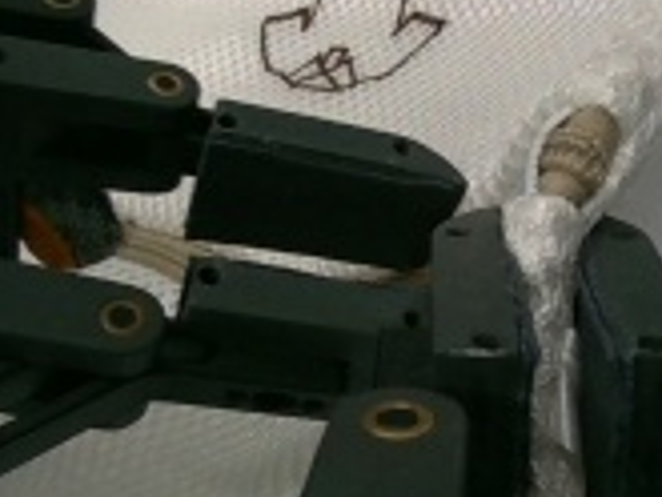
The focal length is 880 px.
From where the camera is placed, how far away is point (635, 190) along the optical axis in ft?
0.579

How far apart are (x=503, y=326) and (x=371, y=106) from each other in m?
0.152

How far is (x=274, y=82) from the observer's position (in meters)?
0.246

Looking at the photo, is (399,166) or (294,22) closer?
(399,166)

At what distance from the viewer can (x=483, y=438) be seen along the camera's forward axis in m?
0.076

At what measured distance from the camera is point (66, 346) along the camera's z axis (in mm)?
106

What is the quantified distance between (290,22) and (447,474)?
0.705ft

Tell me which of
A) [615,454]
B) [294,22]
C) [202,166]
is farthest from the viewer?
[294,22]

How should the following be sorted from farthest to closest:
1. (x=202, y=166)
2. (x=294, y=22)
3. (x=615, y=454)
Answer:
(x=294, y=22) > (x=202, y=166) > (x=615, y=454)

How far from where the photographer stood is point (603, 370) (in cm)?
7.8

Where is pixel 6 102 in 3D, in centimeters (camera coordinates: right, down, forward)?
(-4.3, -2.0, 12.3)

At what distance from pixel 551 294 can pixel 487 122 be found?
0.394 feet

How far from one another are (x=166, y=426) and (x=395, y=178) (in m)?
0.077

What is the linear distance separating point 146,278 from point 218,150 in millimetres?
75

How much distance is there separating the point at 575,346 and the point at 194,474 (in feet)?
0.368

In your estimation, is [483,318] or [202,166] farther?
[202,166]

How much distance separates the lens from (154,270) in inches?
8.35

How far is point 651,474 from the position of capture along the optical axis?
0.074m

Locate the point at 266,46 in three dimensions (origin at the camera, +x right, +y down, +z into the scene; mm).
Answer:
(-18, -59, 257)

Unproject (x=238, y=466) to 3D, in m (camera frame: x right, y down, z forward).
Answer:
(-0.017, 0.043, 0.178)

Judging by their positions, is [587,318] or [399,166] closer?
[587,318]

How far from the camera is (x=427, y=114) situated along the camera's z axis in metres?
0.214

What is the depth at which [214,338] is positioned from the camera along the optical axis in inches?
4.96
